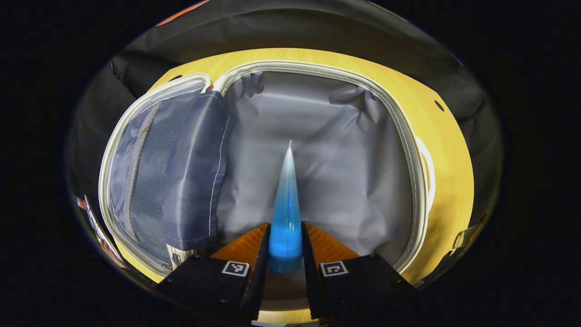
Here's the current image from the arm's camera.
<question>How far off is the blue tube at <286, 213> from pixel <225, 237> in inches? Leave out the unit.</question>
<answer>3.1</answer>
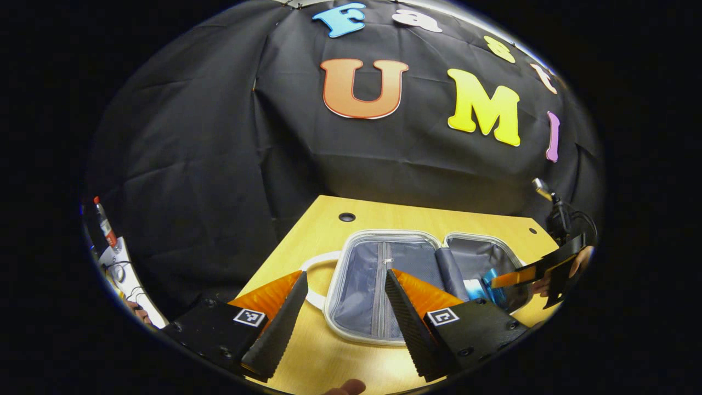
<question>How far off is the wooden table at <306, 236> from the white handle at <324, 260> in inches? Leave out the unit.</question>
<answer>5.5</answer>
